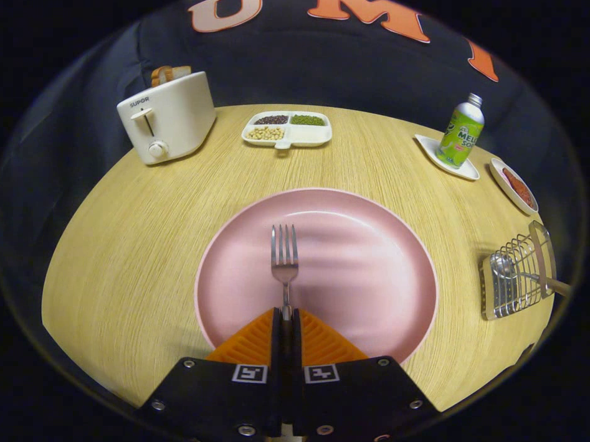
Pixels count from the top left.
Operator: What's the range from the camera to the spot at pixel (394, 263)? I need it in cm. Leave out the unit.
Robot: 17.6
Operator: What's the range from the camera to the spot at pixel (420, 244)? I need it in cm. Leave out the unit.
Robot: 16.4
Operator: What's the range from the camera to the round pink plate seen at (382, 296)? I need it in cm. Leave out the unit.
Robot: 15.9
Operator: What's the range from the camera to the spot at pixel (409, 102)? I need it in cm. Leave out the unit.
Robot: 43.2
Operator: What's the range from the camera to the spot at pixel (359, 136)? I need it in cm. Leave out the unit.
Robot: 35.4
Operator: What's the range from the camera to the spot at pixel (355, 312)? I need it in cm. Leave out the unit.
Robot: 15.3
